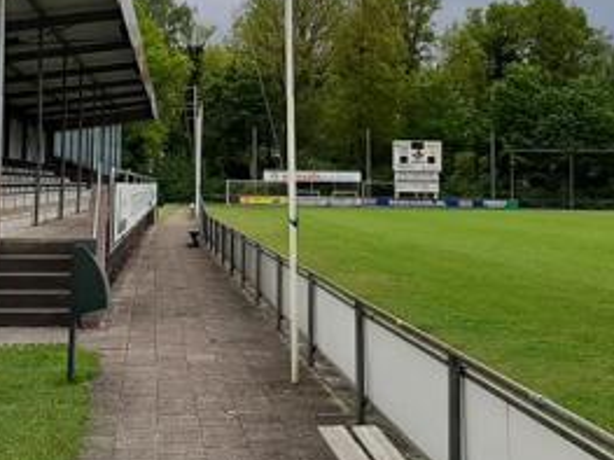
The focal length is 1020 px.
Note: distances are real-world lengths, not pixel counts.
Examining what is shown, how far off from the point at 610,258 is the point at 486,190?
55.0m

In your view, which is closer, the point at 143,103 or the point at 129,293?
the point at 129,293

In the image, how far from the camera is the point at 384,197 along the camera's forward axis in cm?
7388

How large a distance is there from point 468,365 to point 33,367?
18.7 feet

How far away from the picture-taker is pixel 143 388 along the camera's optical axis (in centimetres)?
921

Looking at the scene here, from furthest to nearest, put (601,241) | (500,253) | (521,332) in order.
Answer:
1. (601,241)
2. (500,253)
3. (521,332)

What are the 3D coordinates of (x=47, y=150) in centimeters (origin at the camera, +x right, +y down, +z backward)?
(-917, -280, -3540)

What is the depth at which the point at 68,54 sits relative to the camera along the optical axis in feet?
71.5

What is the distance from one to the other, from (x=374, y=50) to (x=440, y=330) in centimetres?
6677

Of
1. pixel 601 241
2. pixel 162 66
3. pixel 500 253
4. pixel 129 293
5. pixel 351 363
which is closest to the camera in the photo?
pixel 351 363

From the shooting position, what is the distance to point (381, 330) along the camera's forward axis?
7.04 m

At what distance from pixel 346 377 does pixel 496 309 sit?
22.1 feet

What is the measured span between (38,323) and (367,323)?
620cm

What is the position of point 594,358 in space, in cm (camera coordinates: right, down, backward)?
(304, 134, -1131)

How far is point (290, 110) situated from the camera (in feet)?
30.9

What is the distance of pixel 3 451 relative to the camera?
267 inches

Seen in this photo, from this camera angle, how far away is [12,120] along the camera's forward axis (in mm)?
27507

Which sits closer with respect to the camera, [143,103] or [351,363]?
[351,363]

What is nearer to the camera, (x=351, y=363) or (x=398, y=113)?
(x=351, y=363)

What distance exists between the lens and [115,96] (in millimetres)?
31873

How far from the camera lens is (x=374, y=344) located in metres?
7.31

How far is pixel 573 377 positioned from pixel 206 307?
6480 mm

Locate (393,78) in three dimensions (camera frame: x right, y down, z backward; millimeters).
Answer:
(6618, -11690, -78006)
